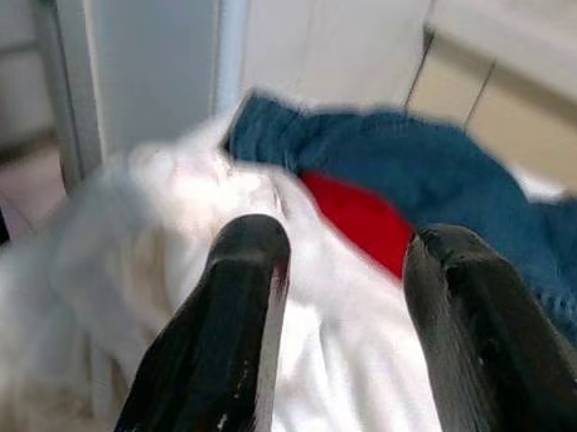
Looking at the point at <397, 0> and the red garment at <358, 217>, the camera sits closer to the red garment at <358, 217>.
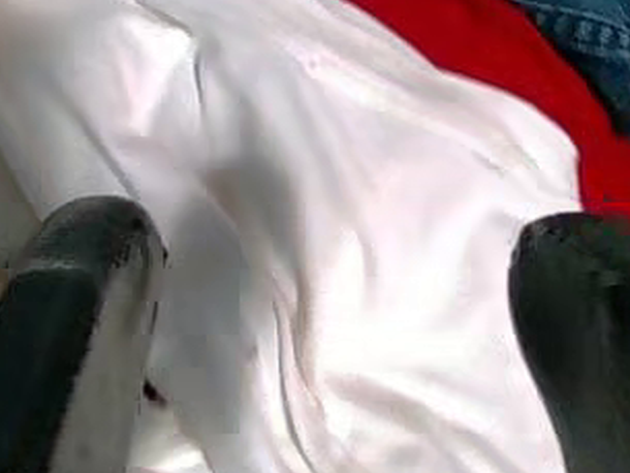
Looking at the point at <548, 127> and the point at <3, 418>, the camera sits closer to the point at <3, 418>.
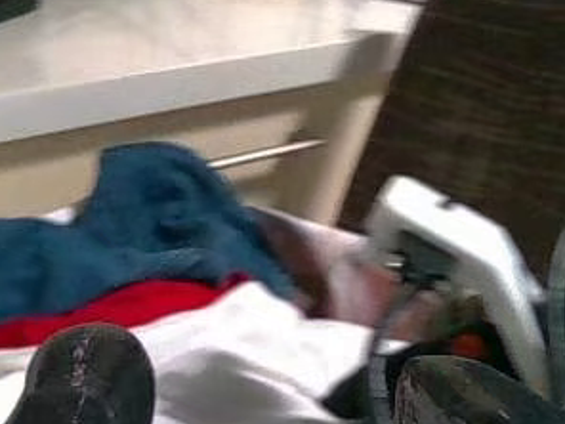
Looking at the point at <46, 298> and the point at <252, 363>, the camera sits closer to the point at <252, 363>.
